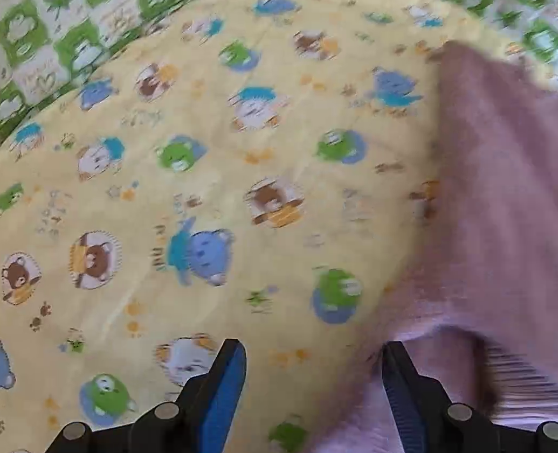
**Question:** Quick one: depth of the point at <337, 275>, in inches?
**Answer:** approx. 7.1 inches

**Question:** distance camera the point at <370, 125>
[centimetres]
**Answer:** approx. 22.0 centimetres

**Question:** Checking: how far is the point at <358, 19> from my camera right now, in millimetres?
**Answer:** approx. 262 millimetres

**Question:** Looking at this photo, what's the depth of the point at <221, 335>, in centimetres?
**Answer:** approx. 15.9 centimetres

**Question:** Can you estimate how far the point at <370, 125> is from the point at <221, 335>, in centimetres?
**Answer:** approx. 16.6 centimetres

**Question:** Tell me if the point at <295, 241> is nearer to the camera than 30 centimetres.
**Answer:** yep

